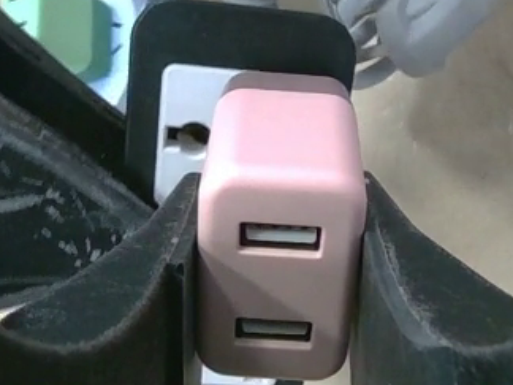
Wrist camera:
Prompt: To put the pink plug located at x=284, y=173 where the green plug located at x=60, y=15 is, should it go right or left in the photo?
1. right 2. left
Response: 2

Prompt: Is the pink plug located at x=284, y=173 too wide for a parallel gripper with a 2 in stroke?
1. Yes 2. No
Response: 2

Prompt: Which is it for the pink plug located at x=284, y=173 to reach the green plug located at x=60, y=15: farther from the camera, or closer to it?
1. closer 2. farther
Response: 2

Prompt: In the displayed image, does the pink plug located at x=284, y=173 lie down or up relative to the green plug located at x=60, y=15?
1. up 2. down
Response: 2

